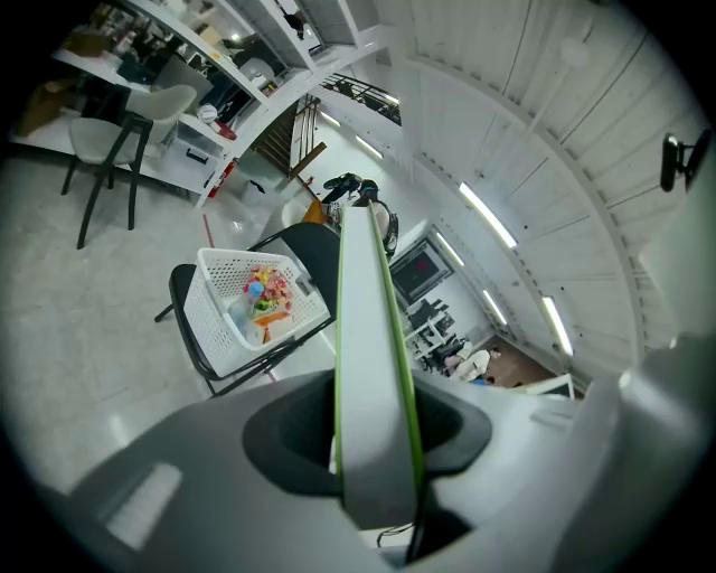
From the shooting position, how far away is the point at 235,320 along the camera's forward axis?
36.1 centimetres

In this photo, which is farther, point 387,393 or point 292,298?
point 292,298

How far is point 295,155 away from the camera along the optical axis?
3708 millimetres

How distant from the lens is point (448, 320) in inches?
125.53

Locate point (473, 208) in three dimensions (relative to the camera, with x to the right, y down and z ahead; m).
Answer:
(1.960, -1.382, 2.517)

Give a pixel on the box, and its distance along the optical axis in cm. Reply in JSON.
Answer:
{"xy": [370, 335], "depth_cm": 9.2}

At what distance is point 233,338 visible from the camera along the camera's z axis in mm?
264

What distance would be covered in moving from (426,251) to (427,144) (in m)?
4.33

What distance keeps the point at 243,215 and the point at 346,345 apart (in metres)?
2.20

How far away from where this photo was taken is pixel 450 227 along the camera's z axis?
14.822 feet

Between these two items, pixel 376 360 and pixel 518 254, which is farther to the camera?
pixel 518 254

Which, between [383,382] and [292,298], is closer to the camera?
[383,382]

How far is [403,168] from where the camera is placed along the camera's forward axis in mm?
4109

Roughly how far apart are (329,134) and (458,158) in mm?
4638

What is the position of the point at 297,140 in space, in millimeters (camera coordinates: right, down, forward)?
(-1858, -4129, 3689)

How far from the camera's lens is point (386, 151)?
13.069 ft

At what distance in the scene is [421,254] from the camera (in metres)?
6.51

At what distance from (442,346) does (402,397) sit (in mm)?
4024
